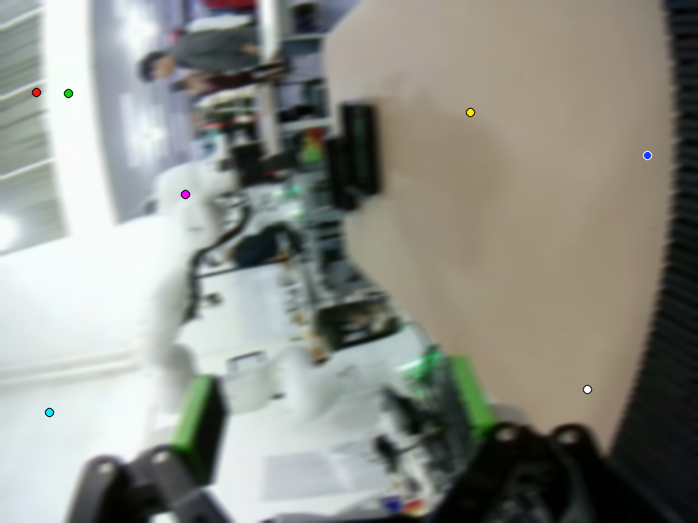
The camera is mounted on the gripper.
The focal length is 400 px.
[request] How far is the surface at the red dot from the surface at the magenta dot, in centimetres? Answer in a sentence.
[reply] A straight line from the surface at the red dot to the surface at the magenta dot would be 440.6 cm long.
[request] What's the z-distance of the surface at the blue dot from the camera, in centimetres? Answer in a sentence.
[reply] The z-distance from the camera to the surface at the blue dot is 21.1 cm.
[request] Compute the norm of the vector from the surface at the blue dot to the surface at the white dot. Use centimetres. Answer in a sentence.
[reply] The 3D distance between the surface at the blue dot and the surface at the white dot comes to 21.6 cm.
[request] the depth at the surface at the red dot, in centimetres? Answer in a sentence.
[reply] The surface at the red dot appears at a camera distance of 306.7 cm.
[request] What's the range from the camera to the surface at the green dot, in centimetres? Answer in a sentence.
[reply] From the viewpoint of this photo, the surface at the green dot is 315.7 cm away.
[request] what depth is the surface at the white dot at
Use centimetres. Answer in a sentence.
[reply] The z-distance from the camera to the surface at the white dot is 31.1 cm.
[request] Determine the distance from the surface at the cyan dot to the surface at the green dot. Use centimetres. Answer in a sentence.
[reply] The actual distance between the surface at the cyan dot and the surface at the green dot is close to 372.5 cm.
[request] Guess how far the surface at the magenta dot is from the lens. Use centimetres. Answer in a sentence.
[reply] Looking through the camera, the surface at the magenta dot is about 71.8 cm away.
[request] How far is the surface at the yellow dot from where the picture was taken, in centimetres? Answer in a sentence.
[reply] The distance between the lens and the surface at the yellow dot is 40.6 cm.
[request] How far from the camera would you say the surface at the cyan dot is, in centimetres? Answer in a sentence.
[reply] The camera is separated from the surface at the cyan dot by 358.5 cm.
